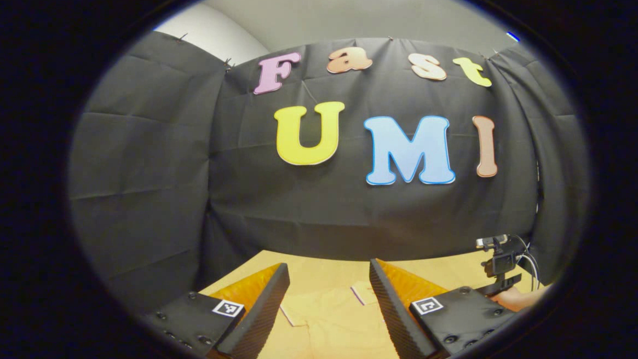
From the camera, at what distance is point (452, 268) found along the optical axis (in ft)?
1.504

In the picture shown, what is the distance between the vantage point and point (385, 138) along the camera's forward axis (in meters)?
0.678

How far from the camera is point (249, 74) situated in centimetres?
95.0

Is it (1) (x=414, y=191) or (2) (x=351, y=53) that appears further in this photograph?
(2) (x=351, y=53)

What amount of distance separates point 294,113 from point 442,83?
797 millimetres

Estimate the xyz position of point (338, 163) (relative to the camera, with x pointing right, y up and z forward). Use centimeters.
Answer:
(8.1, 7.6, 74.1)

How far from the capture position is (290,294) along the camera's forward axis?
444mm

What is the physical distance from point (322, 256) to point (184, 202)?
0.844 meters

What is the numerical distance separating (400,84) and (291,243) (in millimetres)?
1028

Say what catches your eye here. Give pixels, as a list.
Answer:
- shirt (328, 328)

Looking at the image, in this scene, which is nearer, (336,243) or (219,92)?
(336,243)

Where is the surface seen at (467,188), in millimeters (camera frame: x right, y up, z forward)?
(645, -39, 560)

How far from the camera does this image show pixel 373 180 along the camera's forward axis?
0.688 meters

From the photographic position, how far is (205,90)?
0.904 metres

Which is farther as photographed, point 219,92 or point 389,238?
point 219,92

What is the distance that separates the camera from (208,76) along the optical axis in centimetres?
89.2

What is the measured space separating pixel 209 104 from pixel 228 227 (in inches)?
38.05

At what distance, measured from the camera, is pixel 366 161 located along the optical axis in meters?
0.706
